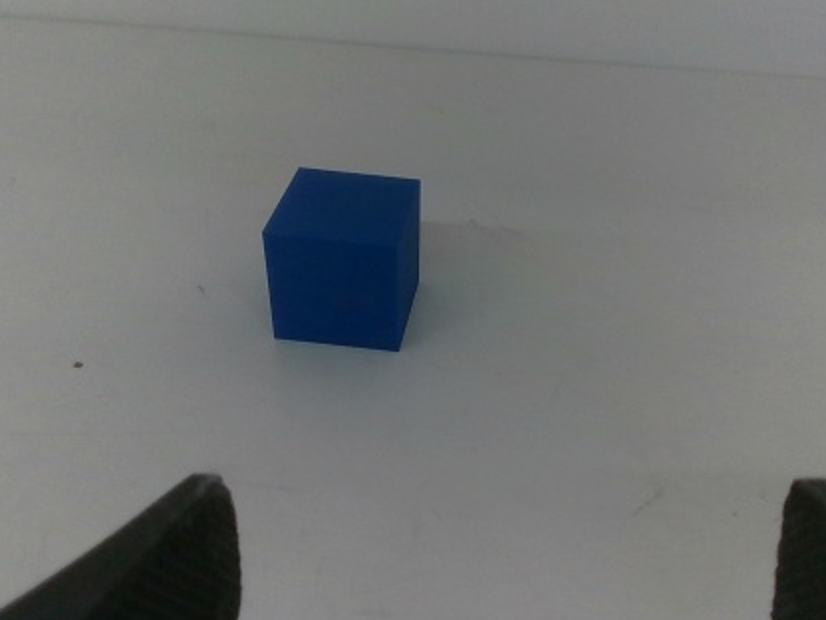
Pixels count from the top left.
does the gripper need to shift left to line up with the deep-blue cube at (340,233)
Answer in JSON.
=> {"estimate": true}
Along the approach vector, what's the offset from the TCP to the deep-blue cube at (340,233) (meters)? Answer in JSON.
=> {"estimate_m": 0.227}
